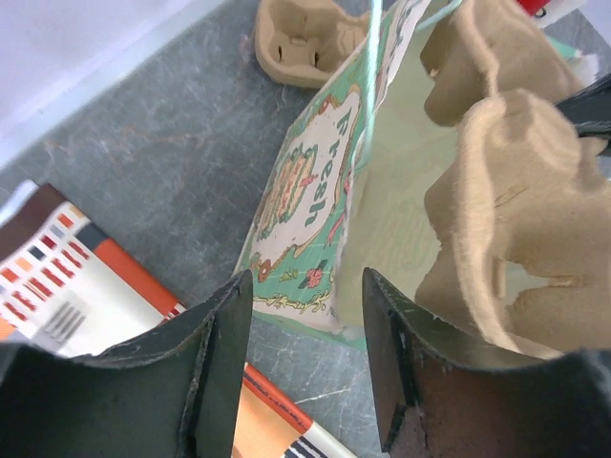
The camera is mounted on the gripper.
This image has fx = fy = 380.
What's the distance to the surface at 257,101 from the camera position? Round it. Reply in plain English.
=> The surface at 257,101 sits about 44 cm away.
Identify whichever of the surface at 550,317 and the surface at 53,274 lies farther from the camera. Reply in plain English.
=> the surface at 53,274
From where this photo was taken, how far away is the surface at 312,95? Round it. Reply in plain English.
=> Estimated at 46 cm.
What's the camera depth reading for the surface at 580,281? Round it. Reply in plain English.
=> Close to 15 cm.
